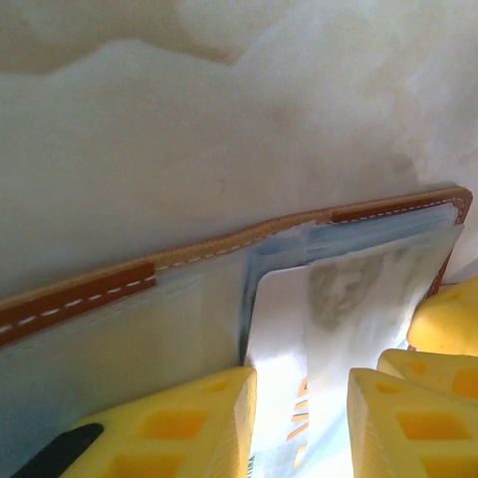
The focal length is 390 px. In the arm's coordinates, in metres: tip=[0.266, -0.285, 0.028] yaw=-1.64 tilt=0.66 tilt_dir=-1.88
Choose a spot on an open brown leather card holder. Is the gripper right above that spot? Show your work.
Open brown leather card holder: at (75, 299)
Spot straight below the gripper: (281, 363)
Error right in the picture ≈ -0.037 m
Error up in the picture ≈ 0.040 m
Picture right, in the arm's axes = (cos(yaw), sin(yaw)) = (cos(-1.64), sin(-1.64)) = (-0.069, -0.998)
Picture up, in the arm's axes = (-sin(yaw), cos(yaw)) = (0.998, -0.069)
Move = error right × picture right + error up × picture up = -0.037 × (-0.069, -0.998) + 0.040 × (0.998, -0.069) = (0.042, 0.034) m
Goal = tip + move = (0.266, -0.285) + (0.042, 0.034) = (0.308, -0.251) m
Distance to move = √(0.042² + 0.034²) = 0.054 m
Lined up (within 0.02 m)? 0.054 ≥ 0.02, so no
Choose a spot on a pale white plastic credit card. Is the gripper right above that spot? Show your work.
Pale white plastic credit card: at (330, 295)
Spot straight below the gripper: (281, 363)
Error right in the picture ≈ 0.015 m
Error up in the picture ≈ 0.015 m
Picture right, in the arm's axes = (cos(yaw), sin(yaw)) = (cos(-1.64), sin(-1.64)) = (-0.069, -0.998)
Picture up, in the arm's axes = (-sin(yaw), cos(yaw)) = (0.998, -0.069)
Move = error right × picture right + error up × picture up = 0.015 × (-0.069, -0.998) + 0.015 × (0.998, -0.069) = (0.014, -0.016) m
Goal = tip + move = (0.266, -0.285) + (0.014, -0.016) = (0.280, -0.301) m
Distance to move = √(0.014² + (-0.016)²) = 0.021 m
Lined up (within 0.02 m)? 0.021 ≥ 0.02, so no
